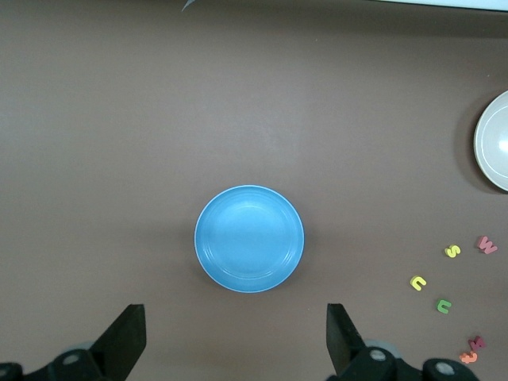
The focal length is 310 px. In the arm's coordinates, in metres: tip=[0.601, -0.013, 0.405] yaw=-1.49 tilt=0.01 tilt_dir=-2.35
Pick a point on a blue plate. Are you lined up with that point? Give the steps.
Blue plate: pixel (249, 228)
Spot straight below the gripper: (249, 206)
Error right in the picture ≈ 0.000 m
Error up in the picture ≈ -0.040 m
Picture right, in the arm's axes = (cos(yaw), sin(yaw)) = (cos(-1.49), sin(-1.49)) = (0.081, -0.997)
Picture up, in the arm's axes = (-sin(yaw), cos(yaw)) = (0.997, 0.081)
Move = error right · picture right + error up · picture up = 0.000 · (0.081, -0.997) + (-0.040) · (0.997, 0.081) = (-0.040, -0.003) m
New position = tip + move = (0.601, -0.013) + (-0.040, -0.003) = (0.561, -0.016) m
Length of the move = √((-0.040)² + (-0.003)²) = 0.040 m
Lined up (within 0.02 m)? 0.040 ≥ 0.02, so no
